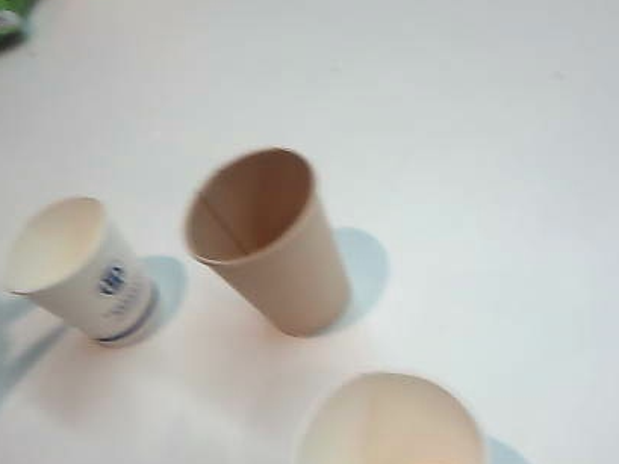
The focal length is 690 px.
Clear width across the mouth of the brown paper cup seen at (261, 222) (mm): 68
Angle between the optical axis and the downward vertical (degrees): 45
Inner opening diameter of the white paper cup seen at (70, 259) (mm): 65
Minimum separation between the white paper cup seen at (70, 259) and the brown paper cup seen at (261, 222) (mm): 60
